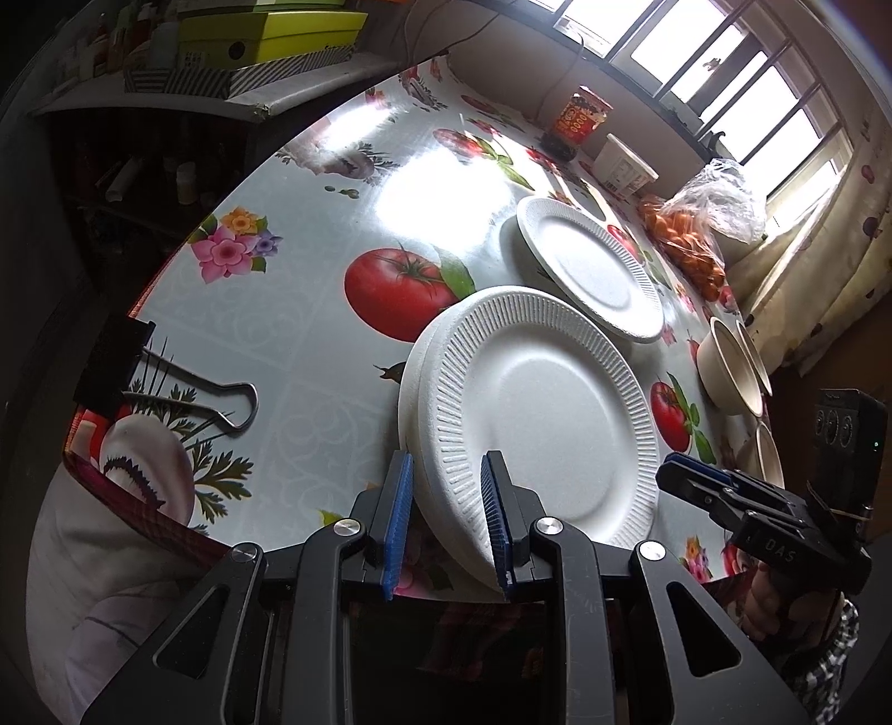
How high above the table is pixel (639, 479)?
It's 0.8 inches up.
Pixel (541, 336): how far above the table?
It's 0.8 inches up.
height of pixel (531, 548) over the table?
It's 2.8 inches up.
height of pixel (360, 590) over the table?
Its height is 2.4 inches.
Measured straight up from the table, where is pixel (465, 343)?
It's 1.0 inches up.
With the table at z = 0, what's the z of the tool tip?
The tips are 0.8 inches up.
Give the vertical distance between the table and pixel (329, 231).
Its height is 0.0 inches.
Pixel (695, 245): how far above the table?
Its height is 1.9 inches.
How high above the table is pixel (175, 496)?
It's 0.0 inches up.
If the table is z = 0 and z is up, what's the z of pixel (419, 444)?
It's 0.9 inches up.
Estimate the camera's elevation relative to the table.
It's 5.6 inches up.
